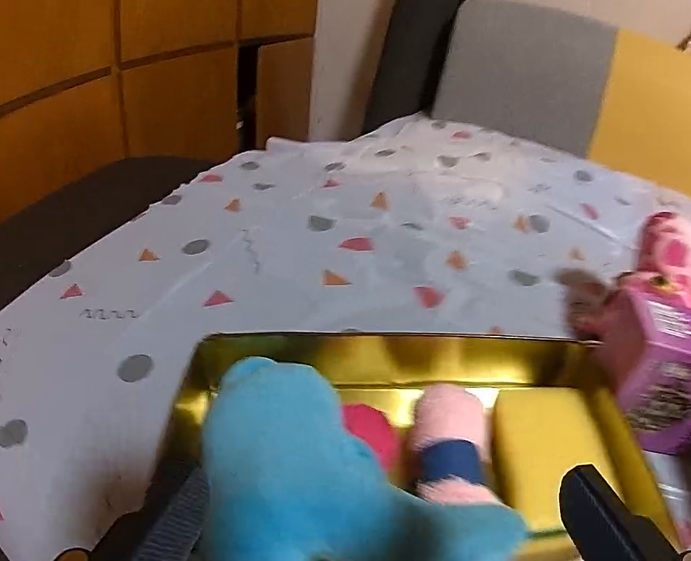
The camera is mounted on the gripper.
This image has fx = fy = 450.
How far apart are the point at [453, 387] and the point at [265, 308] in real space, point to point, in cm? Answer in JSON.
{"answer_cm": 19.2}
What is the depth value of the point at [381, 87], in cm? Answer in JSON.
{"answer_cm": 111.5}
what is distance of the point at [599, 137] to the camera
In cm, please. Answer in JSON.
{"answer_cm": 83.1}
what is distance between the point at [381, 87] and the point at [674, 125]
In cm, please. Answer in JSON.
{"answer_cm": 73.8}
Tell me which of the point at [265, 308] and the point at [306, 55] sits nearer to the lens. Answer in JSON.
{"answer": "point at [265, 308]"}
